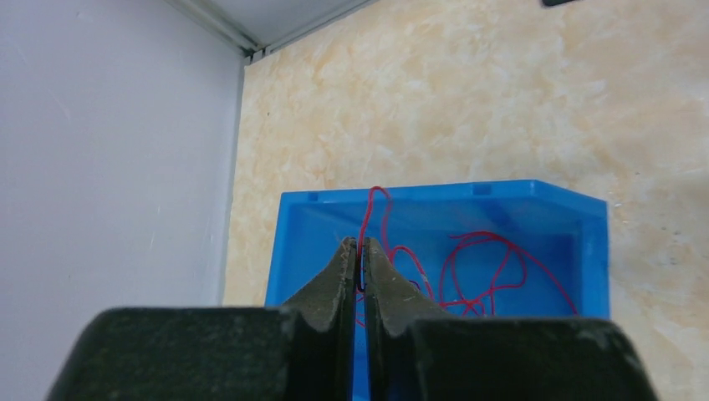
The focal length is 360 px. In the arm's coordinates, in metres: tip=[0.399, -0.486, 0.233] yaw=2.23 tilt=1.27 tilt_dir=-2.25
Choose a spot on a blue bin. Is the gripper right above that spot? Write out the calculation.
Blue bin: at (548, 217)
Spot straight below the gripper: (501, 286)
Gap right in the picture ~ 0.051 m
Gap up in the picture ~ 0.039 m
Picture right, in the arm's axes = (cos(yaw), sin(yaw)) = (cos(2.23), sin(2.23)) = (-0.612, 0.790)
Picture up, in the arm's axes = (-sin(yaw), cos(yaw)) = (-0.790, -0.612)
Move = gap right * picture right + gap up * picture up = 0.051 * (-0.612, 0.790) + 0.039 * (-0.790, -0.612) = (-0.062, 0.016) m
Target = tip + move = (0.399, -0.486) + (-0.062, 0.016) = (0.337, -0.470) m
Distance to move = sqrt((-0.062)**2 + 0.016**2) = 0.064 m
Lined up (within 0.02 m)? 0.064 >= 0.02, so no
